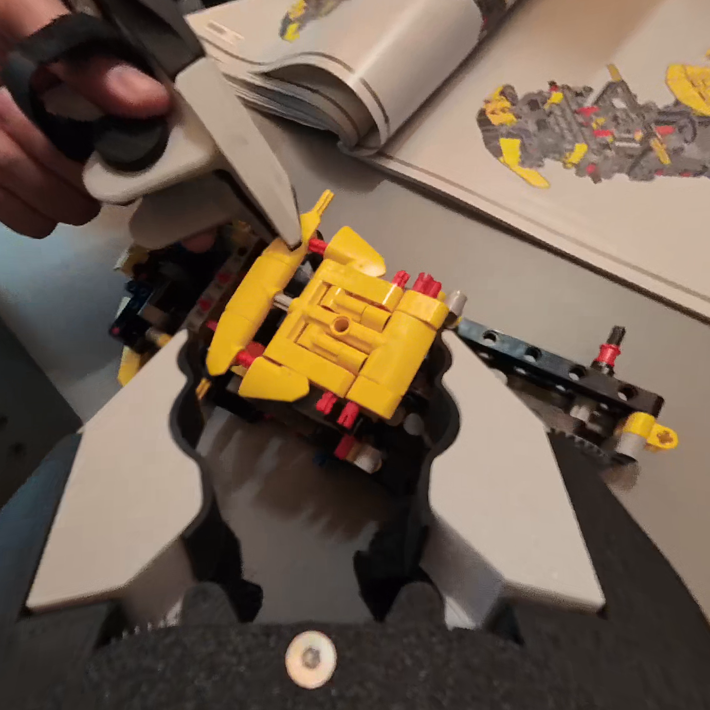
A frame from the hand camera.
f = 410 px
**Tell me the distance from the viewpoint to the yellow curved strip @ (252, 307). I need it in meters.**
0.139 m

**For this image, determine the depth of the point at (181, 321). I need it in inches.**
6.9 in

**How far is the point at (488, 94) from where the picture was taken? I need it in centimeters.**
23.6 cm

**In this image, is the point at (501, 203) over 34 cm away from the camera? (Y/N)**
N

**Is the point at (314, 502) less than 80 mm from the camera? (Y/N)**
N

